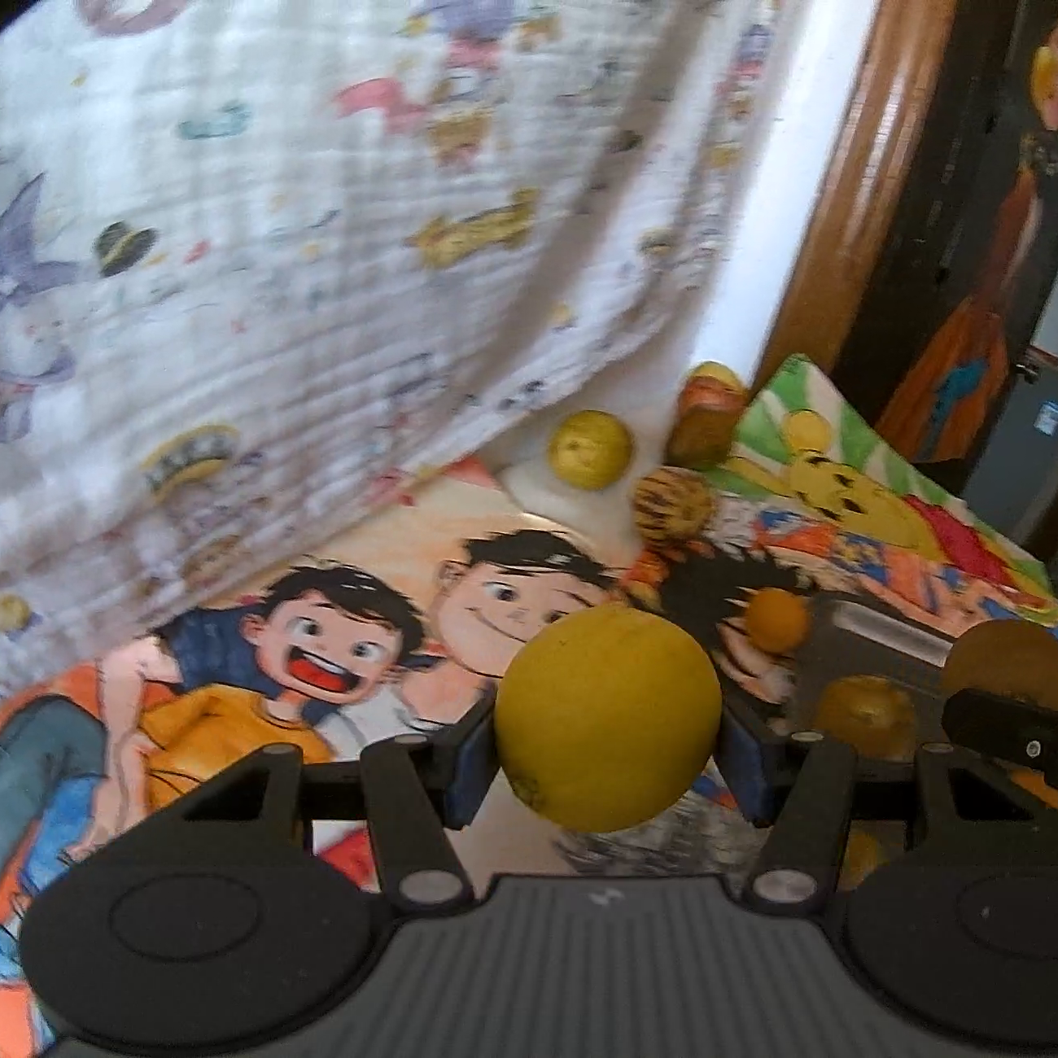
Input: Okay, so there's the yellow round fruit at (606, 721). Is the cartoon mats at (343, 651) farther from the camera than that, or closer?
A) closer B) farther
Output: B
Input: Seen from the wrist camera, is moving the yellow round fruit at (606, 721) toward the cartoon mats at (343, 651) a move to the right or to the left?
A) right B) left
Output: B
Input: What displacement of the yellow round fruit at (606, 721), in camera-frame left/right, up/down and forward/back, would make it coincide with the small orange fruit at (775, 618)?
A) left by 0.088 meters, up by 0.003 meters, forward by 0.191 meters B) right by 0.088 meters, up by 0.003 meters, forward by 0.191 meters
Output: B
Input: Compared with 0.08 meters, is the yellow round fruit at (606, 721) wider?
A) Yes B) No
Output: B
